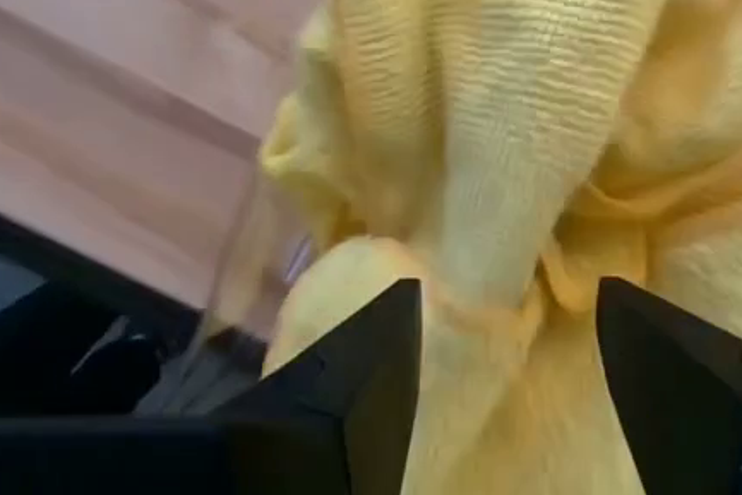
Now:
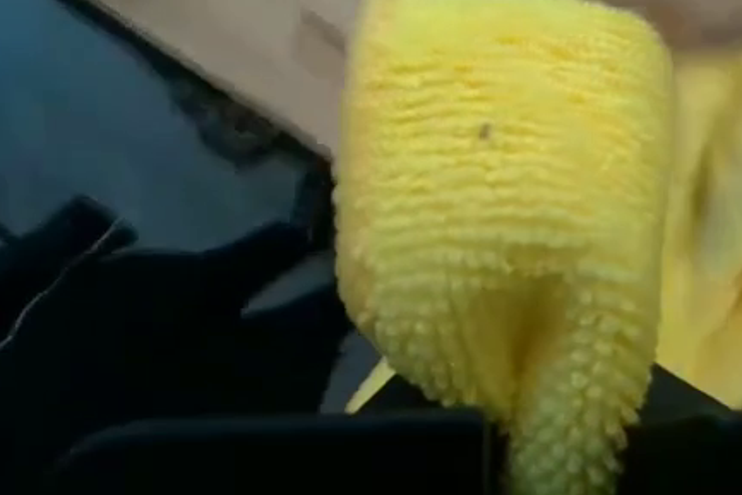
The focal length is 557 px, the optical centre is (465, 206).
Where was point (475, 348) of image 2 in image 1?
moved
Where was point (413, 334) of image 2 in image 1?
moved
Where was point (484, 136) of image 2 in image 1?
moved
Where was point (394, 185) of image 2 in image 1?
moved
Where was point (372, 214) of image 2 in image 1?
moved
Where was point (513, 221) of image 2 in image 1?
moved
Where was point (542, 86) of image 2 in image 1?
moved
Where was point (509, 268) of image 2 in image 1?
moved
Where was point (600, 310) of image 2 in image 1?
moved
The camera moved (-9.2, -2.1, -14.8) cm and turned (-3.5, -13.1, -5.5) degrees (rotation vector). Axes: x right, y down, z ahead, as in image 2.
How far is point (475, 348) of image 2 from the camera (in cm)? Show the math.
In image 1: it moved, so can't triangulate
Depth ≈ 6.8 cm
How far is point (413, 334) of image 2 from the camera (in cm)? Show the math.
In image 1: it moved, so can't triangulate
Depth ≈ 6.8 cm
